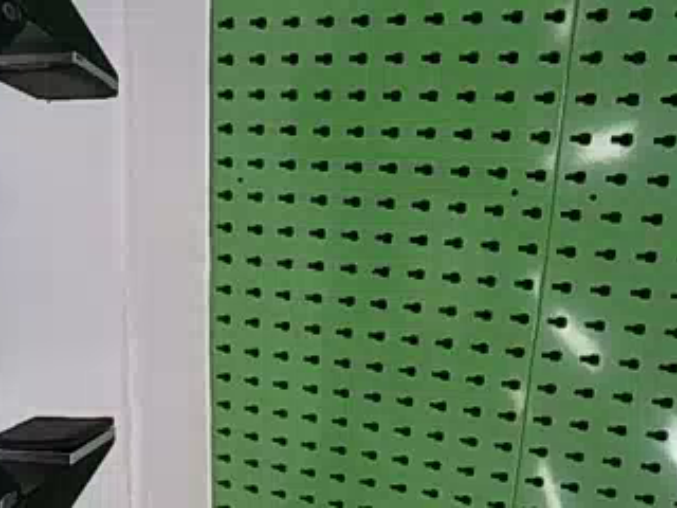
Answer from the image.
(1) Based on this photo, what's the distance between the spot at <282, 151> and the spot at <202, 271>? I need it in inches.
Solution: ~8.8 inches
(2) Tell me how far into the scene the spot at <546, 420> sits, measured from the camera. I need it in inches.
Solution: ~26.0 inches
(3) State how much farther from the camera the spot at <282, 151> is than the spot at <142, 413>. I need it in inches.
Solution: ~3.9 inches
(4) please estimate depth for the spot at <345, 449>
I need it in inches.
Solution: ~28.9 inches
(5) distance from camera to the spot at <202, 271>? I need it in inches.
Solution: ~27.8 inches
